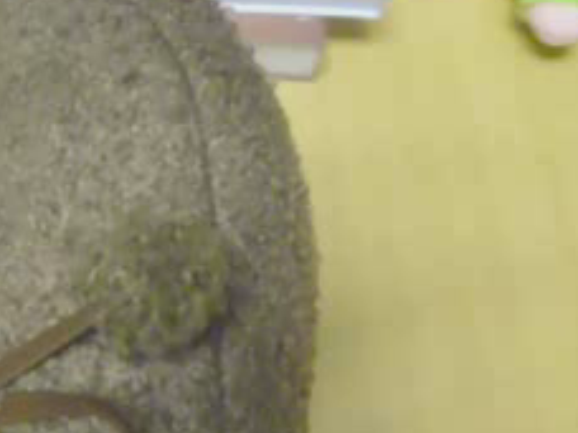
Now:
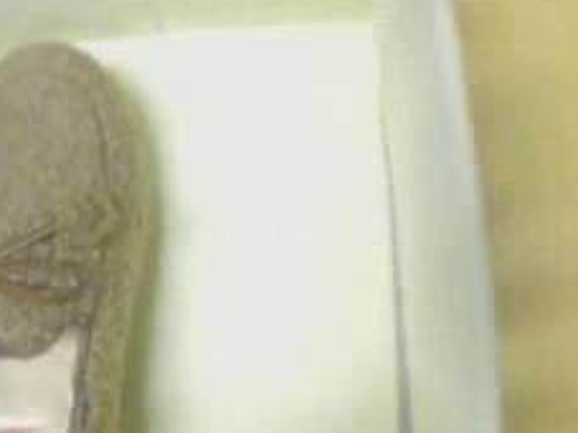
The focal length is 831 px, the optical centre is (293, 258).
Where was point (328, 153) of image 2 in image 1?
hidden
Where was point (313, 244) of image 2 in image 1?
out of view
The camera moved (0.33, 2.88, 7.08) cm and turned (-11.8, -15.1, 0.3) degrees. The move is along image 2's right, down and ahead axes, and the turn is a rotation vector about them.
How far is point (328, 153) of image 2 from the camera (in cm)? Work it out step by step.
Match in image 1: hidden, so can't triangulate
Depth by eye ~ 32.5 cm
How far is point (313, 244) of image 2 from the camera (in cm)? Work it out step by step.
Match in image 1: out of view, so can't triangulate
Depth by eye ~ 32.0 cm
